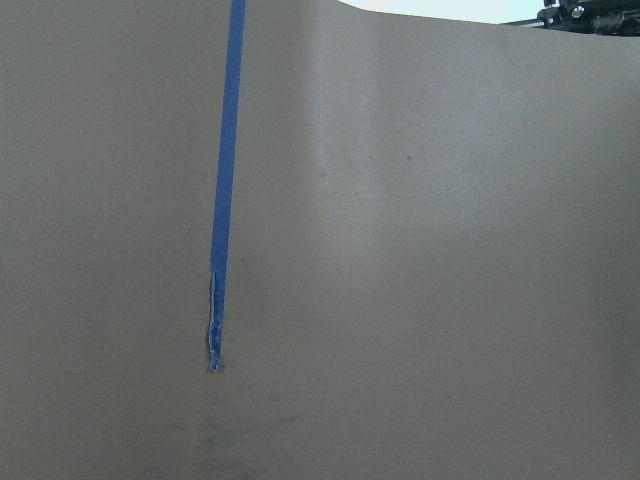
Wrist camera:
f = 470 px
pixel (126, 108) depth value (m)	0.301
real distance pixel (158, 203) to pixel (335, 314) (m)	0.128
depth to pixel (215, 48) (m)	0.320
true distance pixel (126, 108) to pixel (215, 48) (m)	0.073
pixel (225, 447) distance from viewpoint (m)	0.255
